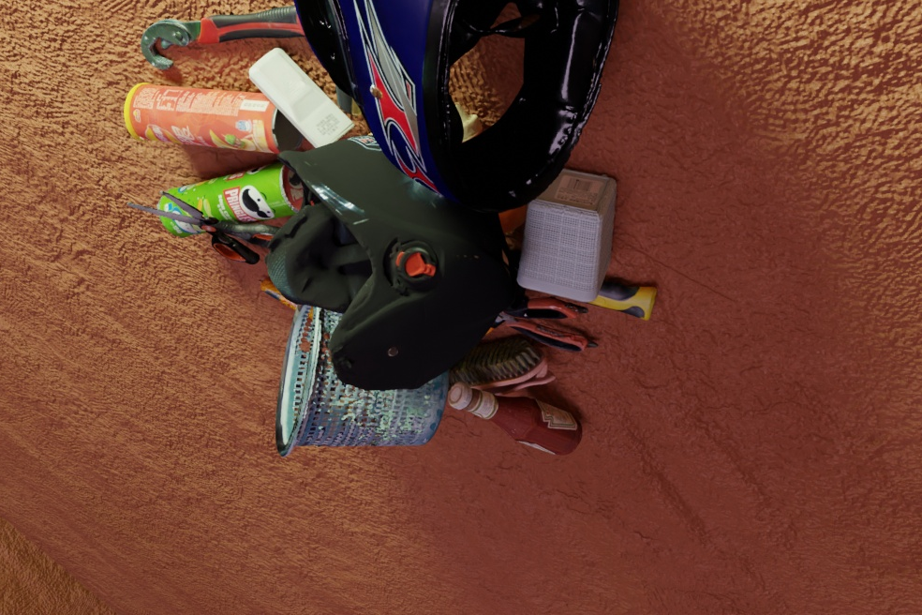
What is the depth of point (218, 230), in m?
1.083
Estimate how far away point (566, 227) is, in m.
0.875
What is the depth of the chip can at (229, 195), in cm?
110.7
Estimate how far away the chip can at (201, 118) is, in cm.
102.4
